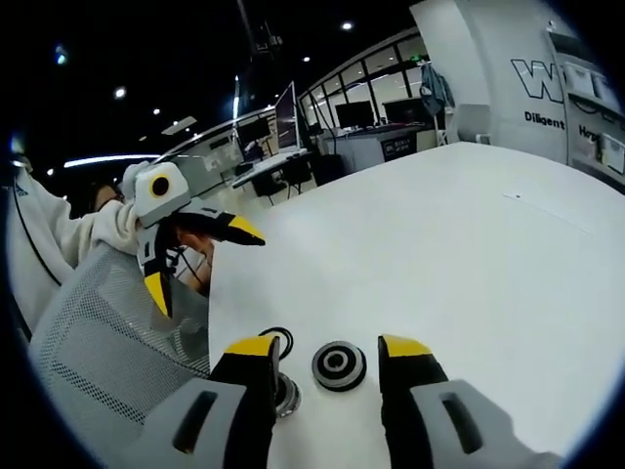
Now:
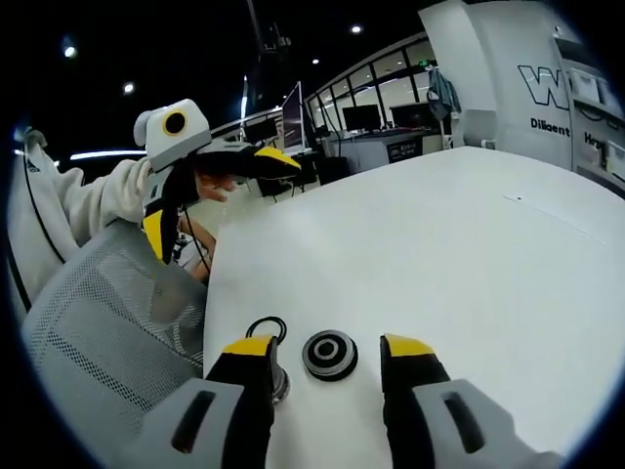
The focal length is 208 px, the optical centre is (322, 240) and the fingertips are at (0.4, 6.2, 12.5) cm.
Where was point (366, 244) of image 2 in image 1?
[367, 248]
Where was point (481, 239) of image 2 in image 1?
[482, 240]
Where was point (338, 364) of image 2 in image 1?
[348, 376]
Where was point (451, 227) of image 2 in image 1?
[452, 228]
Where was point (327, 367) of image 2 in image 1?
[337, 379]
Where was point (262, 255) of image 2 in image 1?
[261, 263]
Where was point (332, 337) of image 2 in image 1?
[341, 348]
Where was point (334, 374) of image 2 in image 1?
[344, 385]
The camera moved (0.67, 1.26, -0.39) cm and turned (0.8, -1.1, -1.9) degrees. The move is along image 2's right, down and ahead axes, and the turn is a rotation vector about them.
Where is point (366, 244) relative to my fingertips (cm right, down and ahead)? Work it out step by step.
In image 1: (367, 248)
Lens distortion: too large to triangulate
Depth by eye ~ 29.3 cm
Right of the camera = (x - centre x) * depth / focal length = (366 - 322) * 29.3 / 208 = 6.2 cm
Down from the camera = (y - centre y) * depth / focal length = (244 - 240) * 29.3 / 208 = 0.6 cm
From the fingertips = (right, down, depth) - fingertips = (6.2, 0.6, 29.3) - (0.4, 6.2, 12.5) = (5.8, -5.6, 16.8) cm
Between the fingers? no
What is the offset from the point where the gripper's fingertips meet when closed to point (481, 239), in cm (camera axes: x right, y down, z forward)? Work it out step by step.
In image 1: (482, 240)
Lens distortion: too large to triangulate
Depth by eye ~ 22.5 cm
Right of the camera ~ 21.9 cm
Down from the camera ~ -0.1 cm
From the fingertips = (right, down, depth) - fingertips = (21.9, -0.1, 22.5) - (0.4, 6.2, 12.5) = (21.5, -6.3, 10.0) cm
Between the fingers? no
